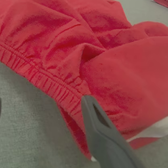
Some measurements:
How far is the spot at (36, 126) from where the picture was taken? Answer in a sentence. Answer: In camera coordinates, the spot at (36, 126) has a depth of 16.6 centimeters.
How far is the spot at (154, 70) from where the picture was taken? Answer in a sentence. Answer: In camera coordinates, the spot at (154, 70) has a depth of 20.7 centimeters.
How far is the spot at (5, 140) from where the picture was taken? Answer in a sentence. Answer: In camera coordinates, the spot at (5, 140) has a depth of 14.7 centimeters.
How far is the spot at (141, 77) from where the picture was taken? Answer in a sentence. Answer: In camera coordinates, the spot at (141, 77) has a depth of 18.9 centimeters.
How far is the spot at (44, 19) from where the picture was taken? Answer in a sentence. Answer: In camera coordinates, the spot at (44, 19) has a depth of 18.8 centimeters.
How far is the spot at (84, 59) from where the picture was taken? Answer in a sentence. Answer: In camera coordinates, the spot at (84, 59) has a depth of 18.1 centimeters.
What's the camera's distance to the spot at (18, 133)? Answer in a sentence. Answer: The distance between the lens and the spot at (18, 133) is 15.5 centimeters.
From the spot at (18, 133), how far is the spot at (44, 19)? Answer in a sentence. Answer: The straight-line distance between the spot at (18, 133) and the spot at (44, 19) is 11.0 centimeters.
